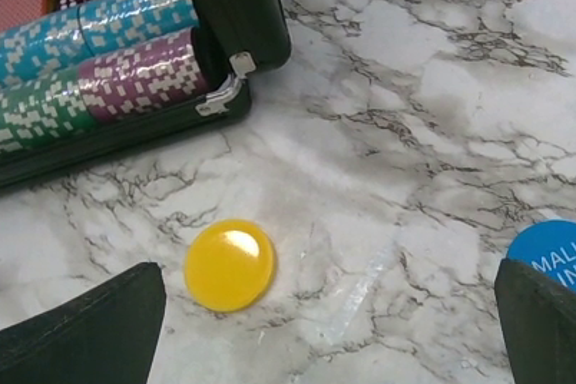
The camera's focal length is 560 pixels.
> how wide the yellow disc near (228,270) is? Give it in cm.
about 5cm
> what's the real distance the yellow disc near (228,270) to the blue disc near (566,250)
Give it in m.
about 0.17m
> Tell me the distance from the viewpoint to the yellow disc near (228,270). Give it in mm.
about 294mm
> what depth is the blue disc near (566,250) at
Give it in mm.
about 265mm
